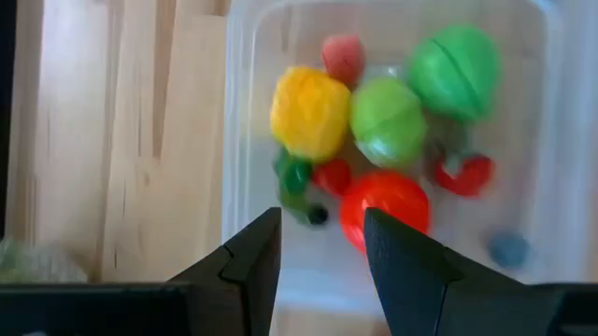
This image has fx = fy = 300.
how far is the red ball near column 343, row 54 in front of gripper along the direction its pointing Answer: Roughly 10.8 centimetres ahead of the tips.
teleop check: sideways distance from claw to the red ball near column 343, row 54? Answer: 1.6 centimetres to the right to line up with the red ball near column 343, row 54.
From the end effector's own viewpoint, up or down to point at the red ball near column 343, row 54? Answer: Looks like up.
